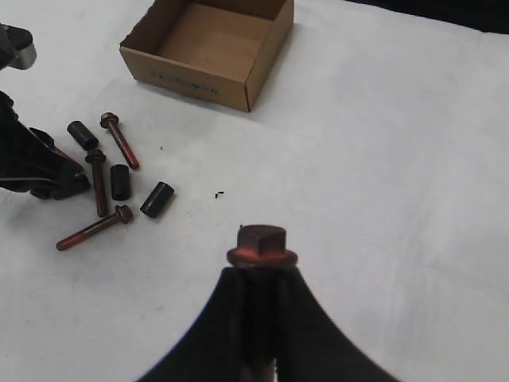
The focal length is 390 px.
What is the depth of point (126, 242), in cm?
37.0
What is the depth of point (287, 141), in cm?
40.7
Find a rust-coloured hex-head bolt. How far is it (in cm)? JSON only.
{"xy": [108, 118], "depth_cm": 42.0}
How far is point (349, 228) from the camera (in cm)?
36.1
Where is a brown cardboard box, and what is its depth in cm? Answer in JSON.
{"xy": [211, 51], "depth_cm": 46.7}
